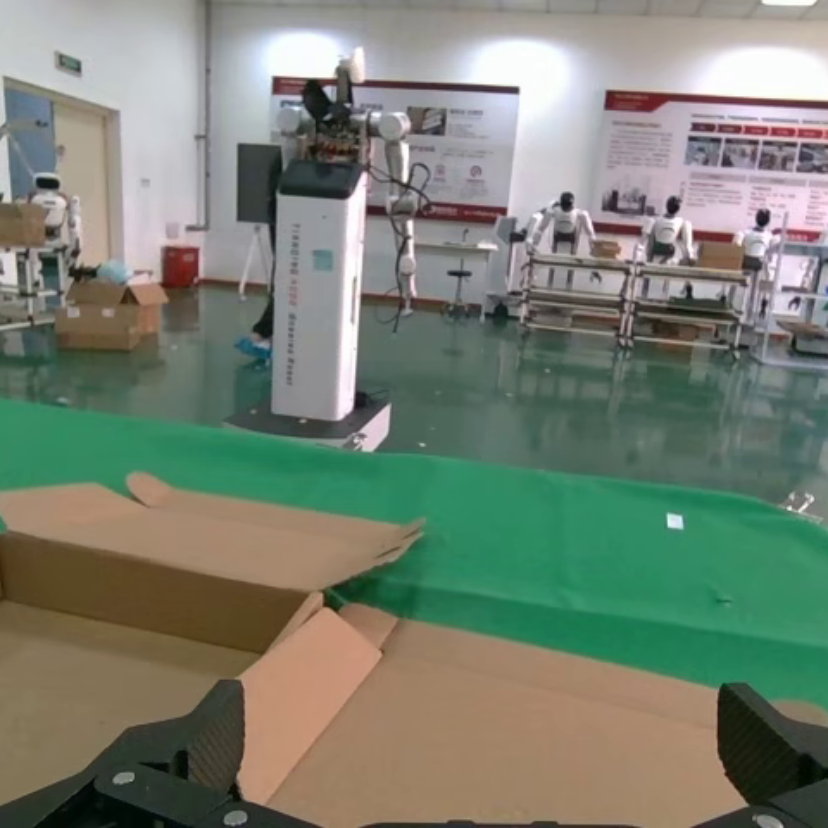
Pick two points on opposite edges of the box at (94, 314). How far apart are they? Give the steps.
Real span ≈ 77.7 cm
Endpoints: (57, 314), (159, 314)
Span in the image = 159 − 57 = 102 px
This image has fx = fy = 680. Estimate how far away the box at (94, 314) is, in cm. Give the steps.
Depth = focal length × real span ÷ span in the image = 680 × 77.7 ÷ 102 = 518.0 cm
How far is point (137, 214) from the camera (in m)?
6.40
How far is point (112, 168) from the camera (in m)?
6.12
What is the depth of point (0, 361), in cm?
431.7
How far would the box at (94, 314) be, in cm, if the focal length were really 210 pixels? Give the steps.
Depth = focal length × real span ÷ span in the image = 210 × 77.7 ÷ 102 = 160.0 cm
